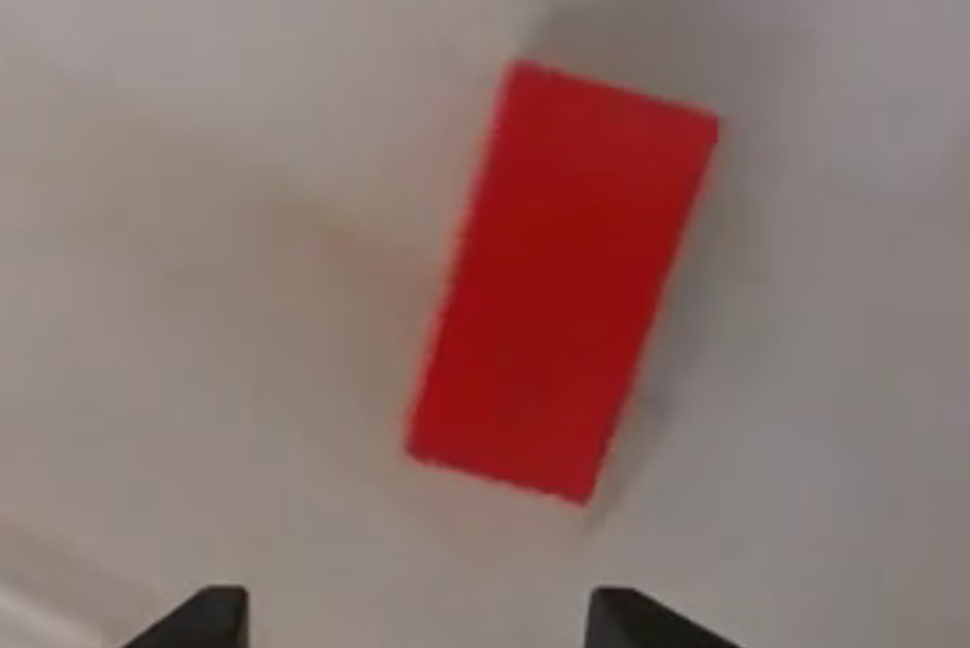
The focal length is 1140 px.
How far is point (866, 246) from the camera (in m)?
0.173
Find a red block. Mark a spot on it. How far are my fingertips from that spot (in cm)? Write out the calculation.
Where the fingertips would meet: at (438, 645), depth ~ 11.0 cm
Red block: at (593, 162), depth ~ 15.6 cm
Ahead = object depth - fingertip depth = 15.6 - 11.0 = 4.6 cm
Right of the fingertips ~ 2.6 cm
Down from the fingertips ~ -5.8 cm
Straight-line distance = sqrt(ahead**2 + right**2 + down**2) = sqrt(4.6**2 + 2.6**2 + (-5.8)**2) = 7.8 cm
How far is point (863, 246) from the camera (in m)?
0.173
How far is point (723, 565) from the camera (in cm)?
19.1
